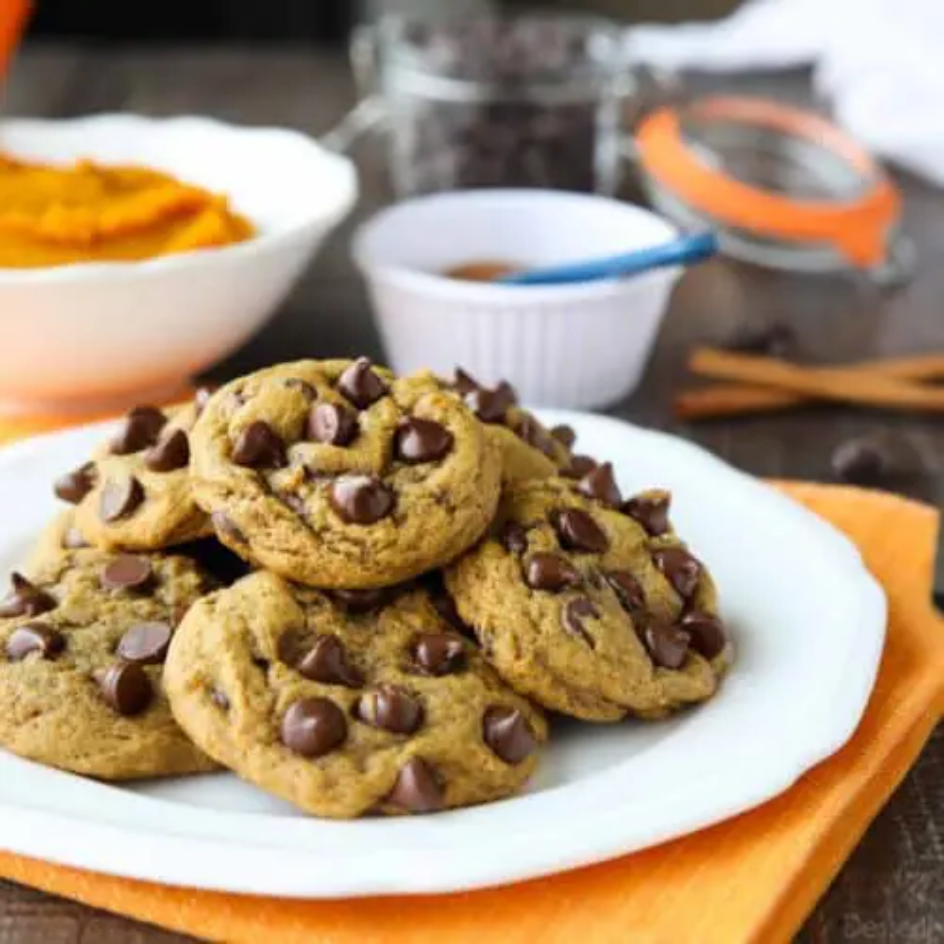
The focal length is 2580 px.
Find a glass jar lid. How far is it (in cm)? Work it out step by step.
Position in the image: (775, 185)
Endpoints: (637, 129), (907, 244)
Size in the image = sqrt((907 - 637)^2 + (244 - 129)^2) = 293 px
True size: about 8.9 cm
Depth = focal length * true size / size in the image = 2580 * 8.9 / 293 = 78.4 cm
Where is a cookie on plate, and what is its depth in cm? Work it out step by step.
Position in the image: (346, 701)
Endpoints: (172, 648), (535, 754)
Size in the image = sqrt((535 - 172)^2 + (754 - 648)^2) = 378 px
True size: about 7.0 cm
Depth = focal length * true size / size in the image = 2580 * 7.0 / 378 = 47.8 cm
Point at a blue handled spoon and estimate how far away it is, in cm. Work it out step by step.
Position in the image: (620, 263)
Endpoints: (497, 284), (716, 246)
Size in the image = sqrt((716 - 497)^2 + (284 - 246)^2) = 222 px
True size: about 5.7 cm
Depth = focal length * true size / size in the image = 2580 * 5.7 / 222 = 66.2 cm
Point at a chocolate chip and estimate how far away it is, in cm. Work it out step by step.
Position in the image: (314, 727)
Endpoints: (282, 731), (346, 724)
Size in the image = sqrt((346 - 282)^2 + (731 - 724)^2) = 64 px
True size: about 1.2 cm
Depth = focal length * true size / size in the image = 2580 * 1.2 / 64 = 48.4 cm
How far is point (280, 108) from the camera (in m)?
0.91
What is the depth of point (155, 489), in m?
0.51
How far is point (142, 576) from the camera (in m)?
0.50
